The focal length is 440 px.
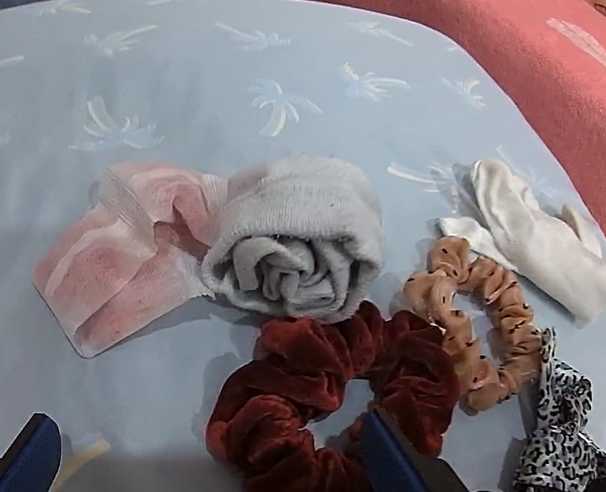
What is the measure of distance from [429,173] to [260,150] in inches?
3.70

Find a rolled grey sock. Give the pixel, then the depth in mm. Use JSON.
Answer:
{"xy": [298, 247], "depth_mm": 128}

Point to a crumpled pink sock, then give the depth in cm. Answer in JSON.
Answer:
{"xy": [122, 257], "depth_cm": 13.5}

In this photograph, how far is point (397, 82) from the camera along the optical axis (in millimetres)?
291

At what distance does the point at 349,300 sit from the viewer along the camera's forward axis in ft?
0.445

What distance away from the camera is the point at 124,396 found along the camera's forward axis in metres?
0.129

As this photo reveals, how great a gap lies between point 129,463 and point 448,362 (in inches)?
4.34

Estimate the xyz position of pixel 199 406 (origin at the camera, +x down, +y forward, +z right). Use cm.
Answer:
(5.2, 13.4, -3.3)

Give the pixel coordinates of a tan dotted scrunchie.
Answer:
(477,321)

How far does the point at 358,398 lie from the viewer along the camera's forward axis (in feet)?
0.490

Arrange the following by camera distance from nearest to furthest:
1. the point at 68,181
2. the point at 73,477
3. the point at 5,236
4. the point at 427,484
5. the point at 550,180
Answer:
1. the point at 427,484
2. the point at 73,477
3. the point at 5,236
4. the point at 68,181
5. the point at 550,180

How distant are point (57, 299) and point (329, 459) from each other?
0.101 meters

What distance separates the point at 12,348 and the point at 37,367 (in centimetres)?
1.2

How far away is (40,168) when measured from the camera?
17.4 cm

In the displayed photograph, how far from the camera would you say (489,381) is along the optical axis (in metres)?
0.150

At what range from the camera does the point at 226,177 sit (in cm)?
19.5

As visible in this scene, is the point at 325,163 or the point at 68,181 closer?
the point at 325,163

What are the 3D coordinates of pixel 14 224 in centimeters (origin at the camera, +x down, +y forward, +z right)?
(-1.2, 15.4, -11.7)

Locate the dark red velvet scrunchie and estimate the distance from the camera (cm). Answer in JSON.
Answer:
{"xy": [327, 423], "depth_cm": 14.1}

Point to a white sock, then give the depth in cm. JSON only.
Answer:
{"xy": [535, 239], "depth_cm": 20.1}

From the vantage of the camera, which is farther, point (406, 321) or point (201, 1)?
point (201, 1)

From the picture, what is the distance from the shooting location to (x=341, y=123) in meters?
0.242
